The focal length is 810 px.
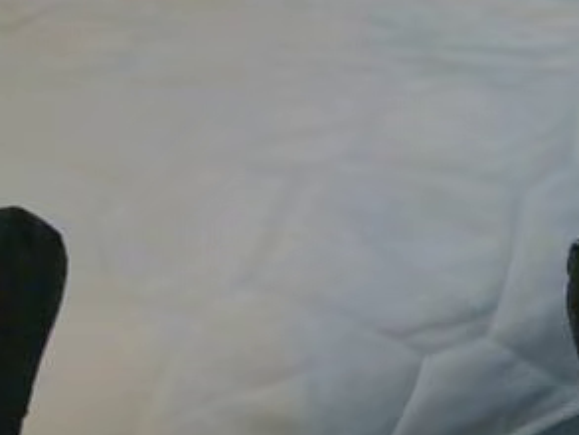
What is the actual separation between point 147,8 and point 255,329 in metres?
0.387

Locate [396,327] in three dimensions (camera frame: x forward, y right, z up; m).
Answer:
(0.418, 0.054, -0.056)

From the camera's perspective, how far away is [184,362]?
0.399m

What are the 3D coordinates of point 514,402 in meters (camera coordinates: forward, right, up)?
(0.436, 0.118, -0.097)

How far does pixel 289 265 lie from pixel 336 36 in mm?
232

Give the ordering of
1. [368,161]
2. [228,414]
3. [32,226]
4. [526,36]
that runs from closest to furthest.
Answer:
[32,226], [228,414], [368,161], [526,36]

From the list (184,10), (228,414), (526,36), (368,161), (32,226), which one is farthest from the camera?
(184,10)

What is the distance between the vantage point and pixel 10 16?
28.98 inches

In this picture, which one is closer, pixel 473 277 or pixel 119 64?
pixel 473 277

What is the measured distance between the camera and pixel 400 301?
423mm

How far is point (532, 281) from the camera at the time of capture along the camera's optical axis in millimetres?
439

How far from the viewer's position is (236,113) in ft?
1.780

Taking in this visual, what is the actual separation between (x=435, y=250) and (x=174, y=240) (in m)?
0.143

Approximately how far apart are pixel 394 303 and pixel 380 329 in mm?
16

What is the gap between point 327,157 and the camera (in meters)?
0.493

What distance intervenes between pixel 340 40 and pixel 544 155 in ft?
0.607

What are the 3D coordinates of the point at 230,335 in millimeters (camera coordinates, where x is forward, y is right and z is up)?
(409, -30, -59)

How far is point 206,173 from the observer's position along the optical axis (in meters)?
0.498

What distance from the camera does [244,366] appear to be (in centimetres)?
40.2

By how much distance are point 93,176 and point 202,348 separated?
0.161 meters

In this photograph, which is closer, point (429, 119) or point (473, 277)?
point (473, 277)

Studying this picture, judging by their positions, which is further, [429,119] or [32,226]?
[429,119]

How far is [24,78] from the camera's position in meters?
0.631
